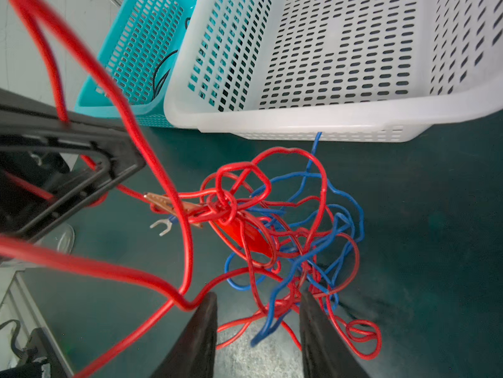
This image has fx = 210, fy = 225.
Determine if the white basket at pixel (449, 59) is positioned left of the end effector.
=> no
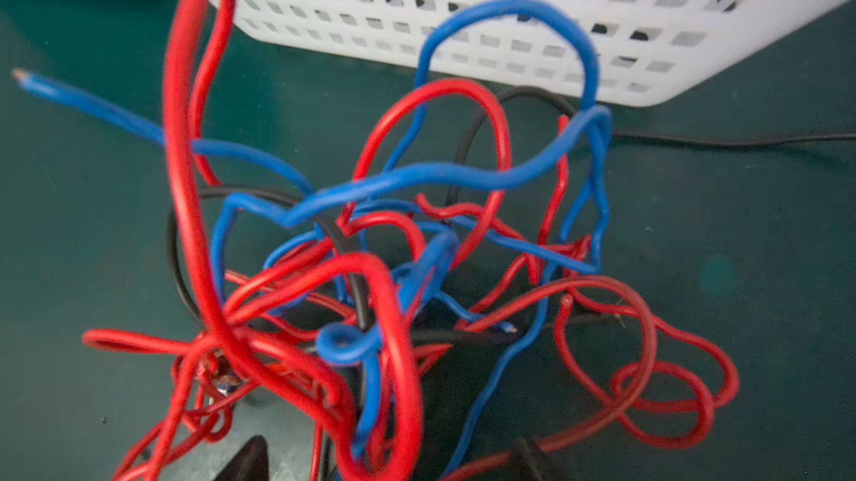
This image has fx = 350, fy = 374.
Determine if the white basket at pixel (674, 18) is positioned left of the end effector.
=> no
